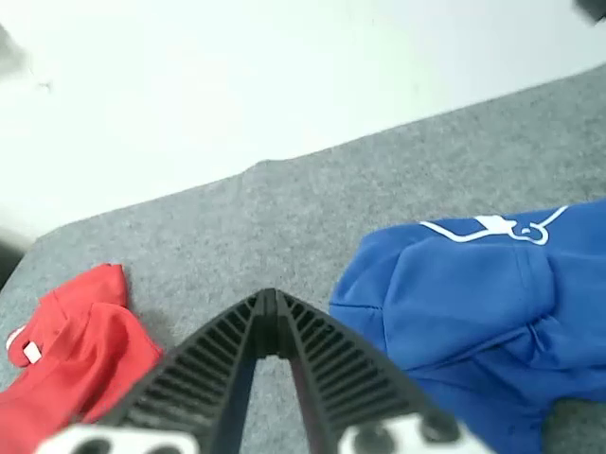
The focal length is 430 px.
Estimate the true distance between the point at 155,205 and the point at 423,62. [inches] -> 15.4 inches
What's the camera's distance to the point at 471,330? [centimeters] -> 25.4 centimeters
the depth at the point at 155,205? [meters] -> 0.597 meters
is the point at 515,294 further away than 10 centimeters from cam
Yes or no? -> yes
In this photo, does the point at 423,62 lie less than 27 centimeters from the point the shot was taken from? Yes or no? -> no
